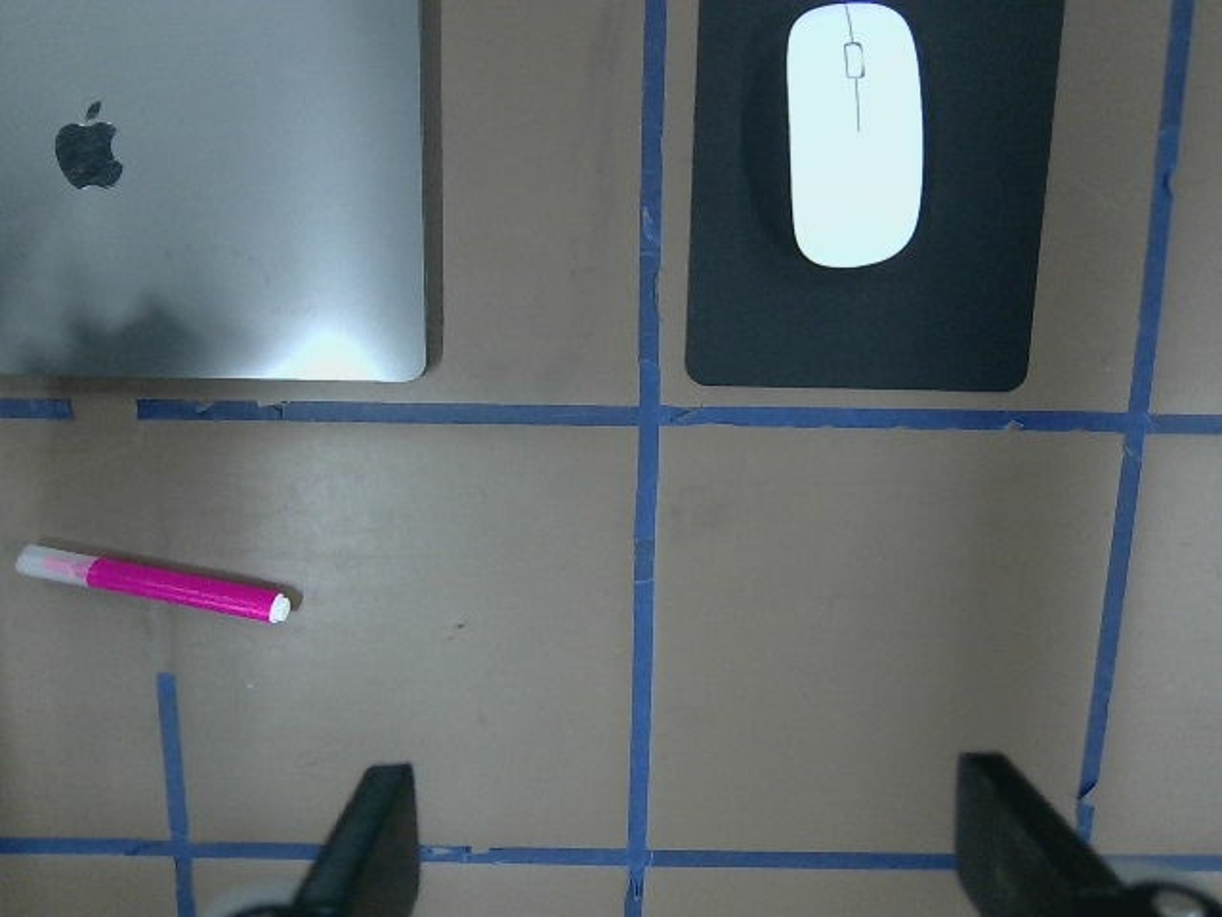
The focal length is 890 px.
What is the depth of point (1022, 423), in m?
0.433
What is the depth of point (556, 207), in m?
0.415
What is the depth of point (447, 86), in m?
0.405
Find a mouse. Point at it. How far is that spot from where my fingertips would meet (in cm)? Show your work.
Where the fingertips would meet: pixel (680, 778), depth ≈ 16.0 cm
Mouse: pixel (850, 52), depth ≈ 38.1 cm
Ahead = object depth - fingertip depth = 38.1 - 16.0 = 22.1 cm
Right of the fingertips ≈ 8.9 cm
Down from the fingertips ≈ -23.2 cm
Total distance = sqrt(ahead^2 + right^2 + down^2) = sqrt(22.1^2 + 8.9^2 + (-23.2)^2) = 33.3 cm
